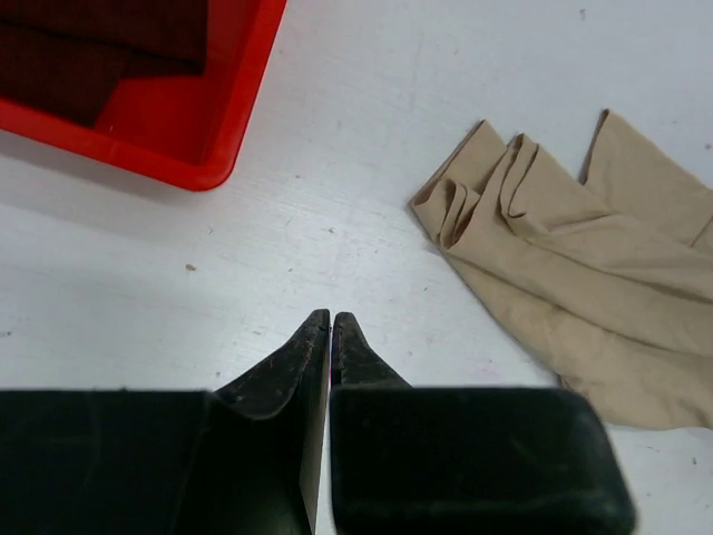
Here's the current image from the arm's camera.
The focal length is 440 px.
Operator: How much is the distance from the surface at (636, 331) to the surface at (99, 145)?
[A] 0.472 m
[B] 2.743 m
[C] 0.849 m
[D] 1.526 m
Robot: A
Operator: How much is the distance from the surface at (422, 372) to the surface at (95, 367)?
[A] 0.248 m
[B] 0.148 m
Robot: A
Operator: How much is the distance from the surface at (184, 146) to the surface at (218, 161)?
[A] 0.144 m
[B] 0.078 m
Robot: B
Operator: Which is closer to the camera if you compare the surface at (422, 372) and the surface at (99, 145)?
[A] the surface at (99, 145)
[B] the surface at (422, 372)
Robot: A
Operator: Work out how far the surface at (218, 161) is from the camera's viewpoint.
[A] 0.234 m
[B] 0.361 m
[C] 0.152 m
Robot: A
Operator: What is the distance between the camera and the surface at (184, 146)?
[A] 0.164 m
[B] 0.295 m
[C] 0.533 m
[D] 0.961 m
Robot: B
